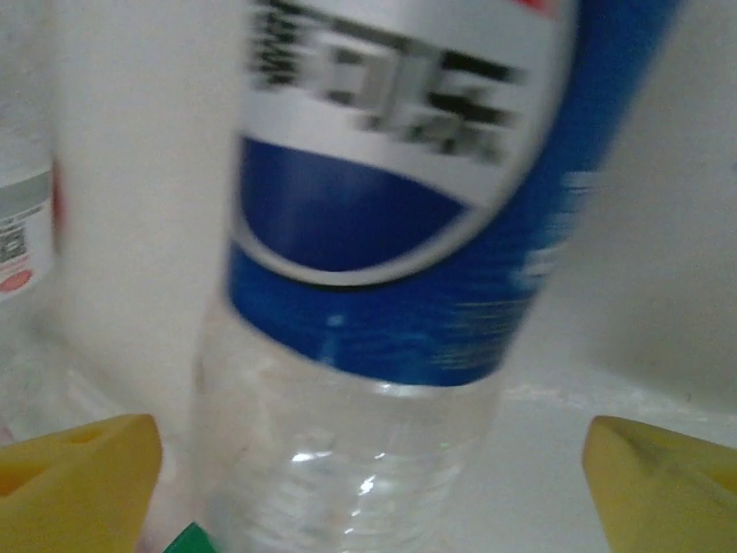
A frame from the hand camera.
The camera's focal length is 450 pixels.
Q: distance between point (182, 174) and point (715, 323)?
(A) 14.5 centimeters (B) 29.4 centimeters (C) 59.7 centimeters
(A)
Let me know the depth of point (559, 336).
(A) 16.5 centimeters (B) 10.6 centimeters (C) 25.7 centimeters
(B)
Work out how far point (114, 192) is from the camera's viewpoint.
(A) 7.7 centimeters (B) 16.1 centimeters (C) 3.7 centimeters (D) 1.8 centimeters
(B)
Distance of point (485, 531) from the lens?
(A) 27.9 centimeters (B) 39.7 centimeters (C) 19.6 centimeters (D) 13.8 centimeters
(D)
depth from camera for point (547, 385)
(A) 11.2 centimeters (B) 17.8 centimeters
(A)
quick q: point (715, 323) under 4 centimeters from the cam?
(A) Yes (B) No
(B)
